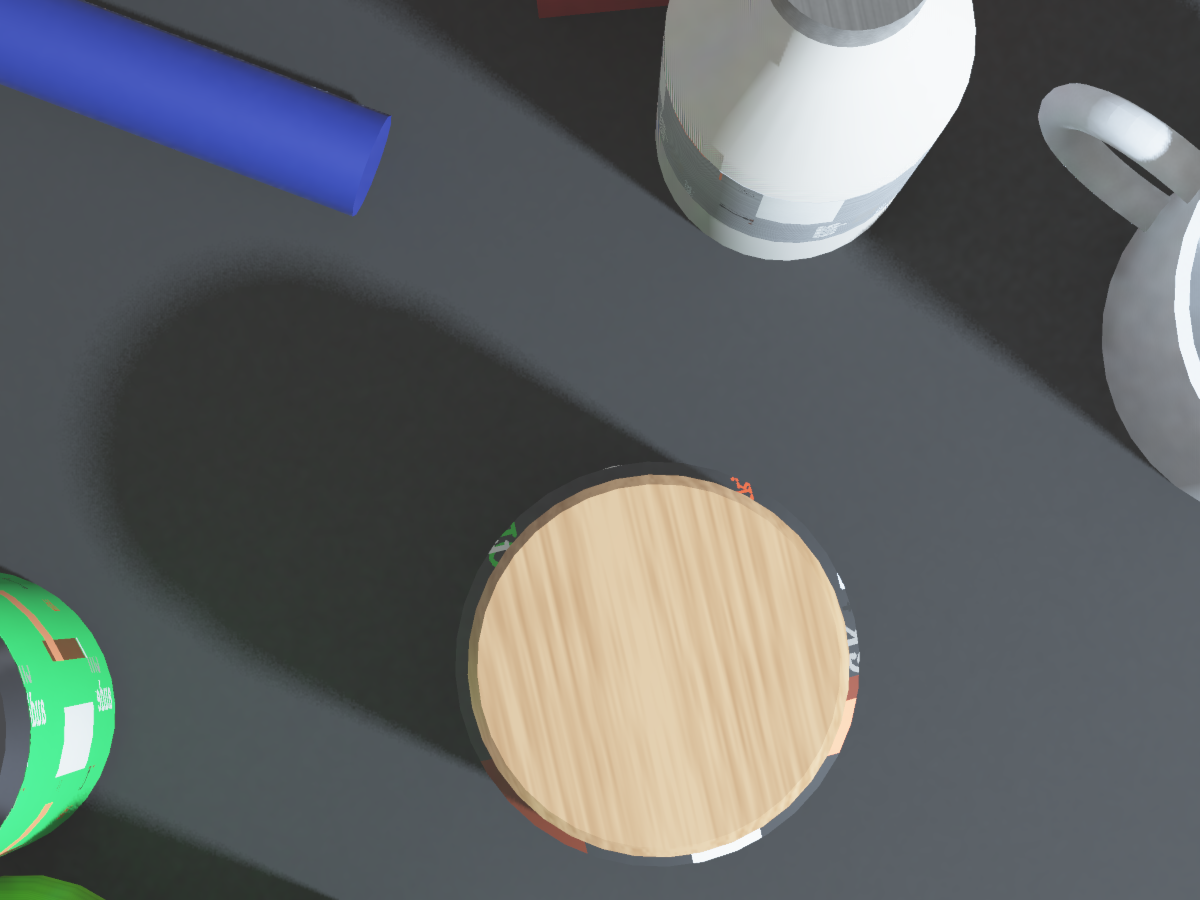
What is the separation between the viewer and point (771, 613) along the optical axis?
670 millimetres

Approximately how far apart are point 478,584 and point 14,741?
0.100 meters

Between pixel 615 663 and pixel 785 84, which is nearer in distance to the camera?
pixel 785 84

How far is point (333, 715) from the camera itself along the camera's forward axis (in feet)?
2.556

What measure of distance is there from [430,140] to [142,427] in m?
0.095

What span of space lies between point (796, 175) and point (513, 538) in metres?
0.102

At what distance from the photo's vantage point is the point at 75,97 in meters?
0.765

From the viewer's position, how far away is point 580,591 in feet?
2.200

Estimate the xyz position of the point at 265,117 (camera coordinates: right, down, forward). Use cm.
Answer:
(-7.6, -7.5, 76.0)

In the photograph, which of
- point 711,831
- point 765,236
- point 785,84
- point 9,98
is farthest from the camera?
point 9,98

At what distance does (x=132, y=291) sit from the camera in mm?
784

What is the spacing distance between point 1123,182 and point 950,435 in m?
0.072

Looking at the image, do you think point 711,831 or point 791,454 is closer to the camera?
point 711,831

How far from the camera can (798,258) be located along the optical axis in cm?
78.2

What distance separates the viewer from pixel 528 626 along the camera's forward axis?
670 mm

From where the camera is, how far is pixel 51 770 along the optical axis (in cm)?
69.4

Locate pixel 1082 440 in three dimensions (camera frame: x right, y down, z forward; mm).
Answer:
(113, -2, 781)
